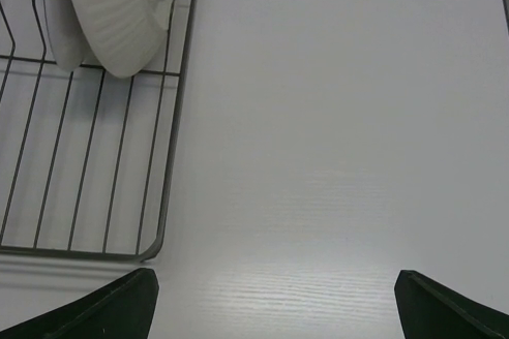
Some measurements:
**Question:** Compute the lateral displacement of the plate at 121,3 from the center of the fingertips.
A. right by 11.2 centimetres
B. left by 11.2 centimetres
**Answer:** B

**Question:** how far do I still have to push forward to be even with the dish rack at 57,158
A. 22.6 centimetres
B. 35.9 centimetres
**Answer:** A

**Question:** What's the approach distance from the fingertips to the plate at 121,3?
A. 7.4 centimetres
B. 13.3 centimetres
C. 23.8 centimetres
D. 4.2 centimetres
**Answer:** C

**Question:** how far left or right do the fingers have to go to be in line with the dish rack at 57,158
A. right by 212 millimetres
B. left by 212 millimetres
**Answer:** B

